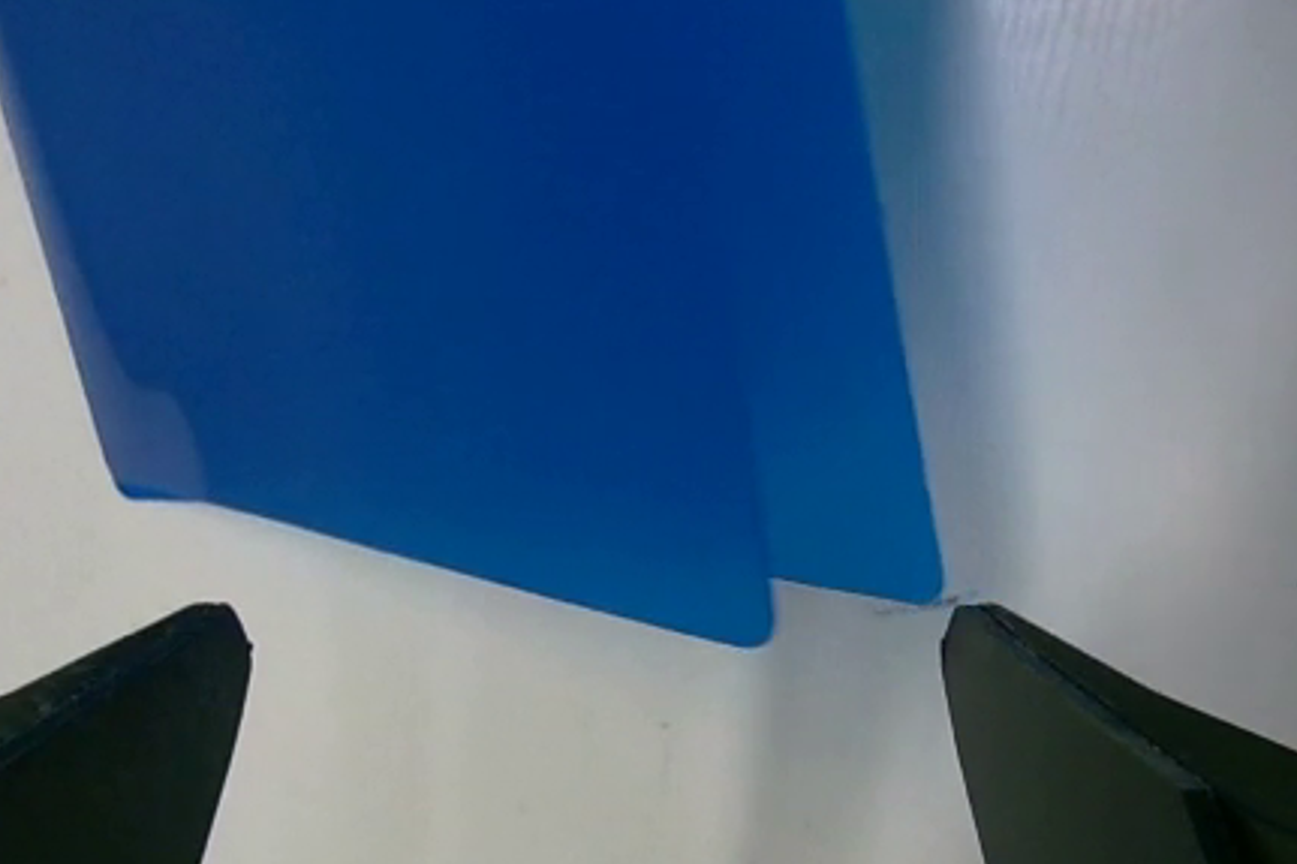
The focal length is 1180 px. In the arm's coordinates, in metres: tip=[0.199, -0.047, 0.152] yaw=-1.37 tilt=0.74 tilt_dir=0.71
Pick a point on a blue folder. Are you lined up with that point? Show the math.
Blue folder: pixel (431, 100)
Going straight down, the gripper lands at: (873, 428)
Offset right in the image ~ -0.119 m
Offset up in the image ~ 0.079 m
Image right, in the arm's axes = (cos(yaw), sin(yaw)) = (cos(-1.37), sin(-1.37)) = (0.199, -0.980)
Image up, in the arm's axes = (-sin(yaw), cos(yaw)) = (0.980, 0.199)
Move = offset right * image right + offset up * image up = -0.119 * (0.199, -0.980) + 0.079 * (0.980, 0.199) = (0.054, 0.132) m
Target = tip + move = (0.199, -0.047) + (0.054, 0.132) = (0.253, 0.085) m
Distance to move = sqrt(0.054**2 + 0.132**2) = 0.143 m
Lined up (within 0.02 m)? 0.143 >= 0.02, so no
